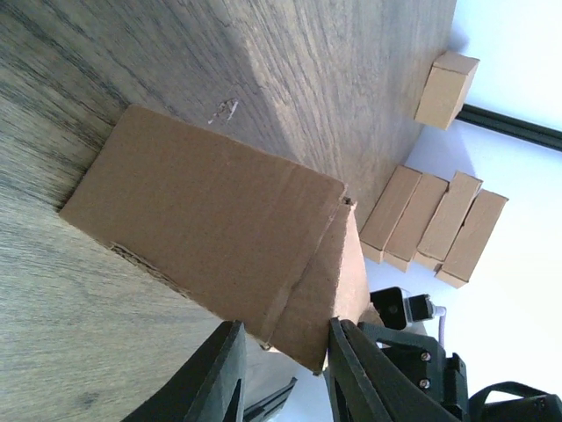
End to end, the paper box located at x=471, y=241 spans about 7.6 inches.
